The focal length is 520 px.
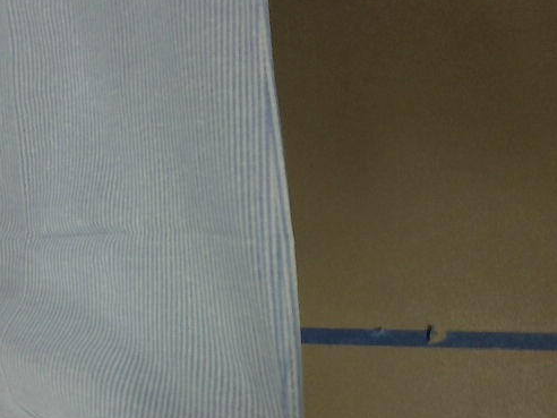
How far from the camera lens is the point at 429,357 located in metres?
0.293

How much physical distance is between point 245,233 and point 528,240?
0.143m

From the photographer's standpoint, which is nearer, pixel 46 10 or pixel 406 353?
pixel 46 10

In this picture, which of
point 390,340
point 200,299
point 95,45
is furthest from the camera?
point 390,340

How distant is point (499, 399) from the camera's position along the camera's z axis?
29.4cm

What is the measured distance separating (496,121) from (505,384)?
0.465 feet

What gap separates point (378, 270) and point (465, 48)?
0.120m

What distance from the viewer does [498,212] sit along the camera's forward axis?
0.268 meters

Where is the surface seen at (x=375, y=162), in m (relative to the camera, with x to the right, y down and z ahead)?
(0.049, -0.024, 0.269)

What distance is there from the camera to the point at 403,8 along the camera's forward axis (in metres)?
0.247

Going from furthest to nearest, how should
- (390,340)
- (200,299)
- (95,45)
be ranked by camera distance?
(390,340), (95,45), (200,299)

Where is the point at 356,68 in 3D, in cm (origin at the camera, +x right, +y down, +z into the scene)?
(3.8, -6.9, 25.7)

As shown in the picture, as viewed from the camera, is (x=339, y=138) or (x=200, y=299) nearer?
(x=200, y=299)

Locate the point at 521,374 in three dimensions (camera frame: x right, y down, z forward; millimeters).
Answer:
(129, 88, 289)

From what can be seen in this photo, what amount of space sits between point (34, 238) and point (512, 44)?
0.261 metres

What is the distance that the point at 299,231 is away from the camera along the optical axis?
0.933ft

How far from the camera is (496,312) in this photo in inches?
11.09

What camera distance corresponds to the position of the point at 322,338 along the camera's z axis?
29.8cm

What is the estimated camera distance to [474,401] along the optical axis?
0.973 feet

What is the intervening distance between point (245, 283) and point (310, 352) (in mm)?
88

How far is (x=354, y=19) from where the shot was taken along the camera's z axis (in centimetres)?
25.1

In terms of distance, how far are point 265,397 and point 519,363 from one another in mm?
159

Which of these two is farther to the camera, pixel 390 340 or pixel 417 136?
pixel 390 340
